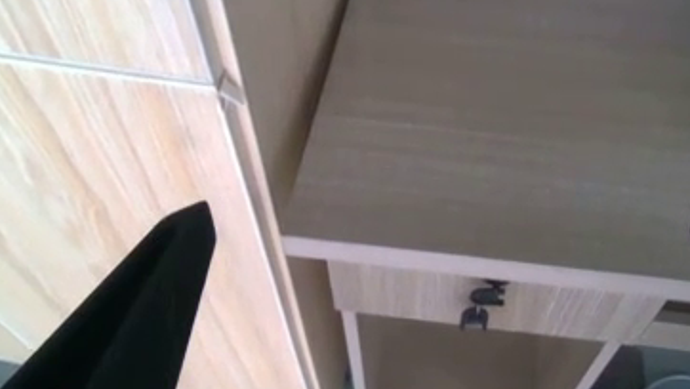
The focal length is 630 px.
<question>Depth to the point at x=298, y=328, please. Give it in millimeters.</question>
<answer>about 732 mm</answer>
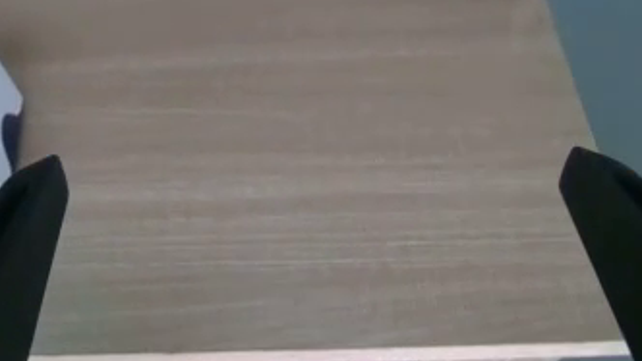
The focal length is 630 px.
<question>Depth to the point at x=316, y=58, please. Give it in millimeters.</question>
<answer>about 548 mm</answer>
